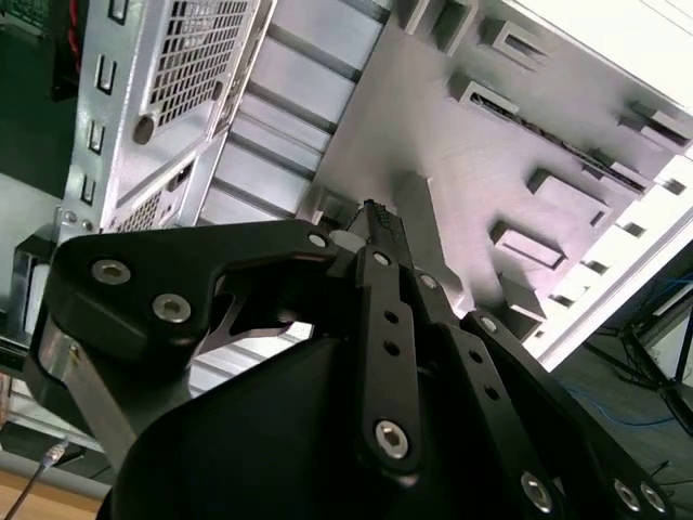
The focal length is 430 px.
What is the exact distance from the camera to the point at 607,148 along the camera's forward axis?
0.292m

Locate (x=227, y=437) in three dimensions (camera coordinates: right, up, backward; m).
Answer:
(-0.017, -0.026, -0.062)

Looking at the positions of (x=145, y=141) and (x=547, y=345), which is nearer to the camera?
(x=145, y=141)

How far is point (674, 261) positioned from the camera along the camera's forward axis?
3.841ft

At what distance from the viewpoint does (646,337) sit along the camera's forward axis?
122.1 cm

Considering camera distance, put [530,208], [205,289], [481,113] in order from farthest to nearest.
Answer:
[530,208] → [481,113] → [205,289]

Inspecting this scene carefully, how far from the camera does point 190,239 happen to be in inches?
3.72

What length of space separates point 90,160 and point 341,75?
0.612 feet

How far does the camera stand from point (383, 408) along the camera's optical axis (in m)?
0.070

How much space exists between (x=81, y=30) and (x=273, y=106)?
174mm

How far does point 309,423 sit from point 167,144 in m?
0.160

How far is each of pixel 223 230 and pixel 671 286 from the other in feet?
4.649

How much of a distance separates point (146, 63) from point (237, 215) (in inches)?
8.42

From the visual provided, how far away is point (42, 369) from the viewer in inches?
3.25

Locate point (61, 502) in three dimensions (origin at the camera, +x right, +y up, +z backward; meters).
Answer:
(-0.535, -0.463, -0.800)

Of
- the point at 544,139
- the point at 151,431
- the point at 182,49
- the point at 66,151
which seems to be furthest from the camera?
the point at 544,139

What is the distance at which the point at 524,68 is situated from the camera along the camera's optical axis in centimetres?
27.0

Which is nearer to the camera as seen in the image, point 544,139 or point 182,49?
point 182,49

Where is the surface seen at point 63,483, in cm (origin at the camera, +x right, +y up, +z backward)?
(-56.1, -45.2, -84.4)

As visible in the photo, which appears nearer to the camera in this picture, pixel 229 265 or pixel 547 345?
pixel 229 265

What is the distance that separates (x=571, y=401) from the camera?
10.3 centimetres

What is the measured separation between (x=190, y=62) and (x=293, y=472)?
164 mm

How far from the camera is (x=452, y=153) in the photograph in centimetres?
30.1
